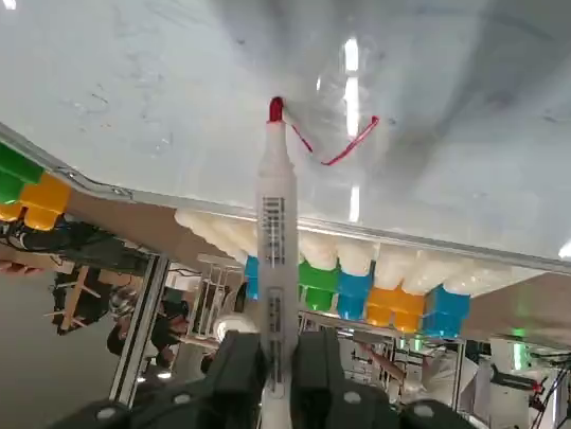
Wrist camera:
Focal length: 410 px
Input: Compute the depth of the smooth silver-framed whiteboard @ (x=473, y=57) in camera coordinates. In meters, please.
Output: Looks like 0.103 m.
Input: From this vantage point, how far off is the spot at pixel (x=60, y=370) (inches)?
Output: Estimated at 155.7 in.
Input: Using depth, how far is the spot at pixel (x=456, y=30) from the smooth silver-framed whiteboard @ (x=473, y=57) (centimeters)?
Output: They're about 1.1 cm apart.
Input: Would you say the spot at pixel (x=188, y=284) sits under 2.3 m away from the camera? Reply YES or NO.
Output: YES
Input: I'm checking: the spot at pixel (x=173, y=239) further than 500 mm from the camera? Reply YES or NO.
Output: YES
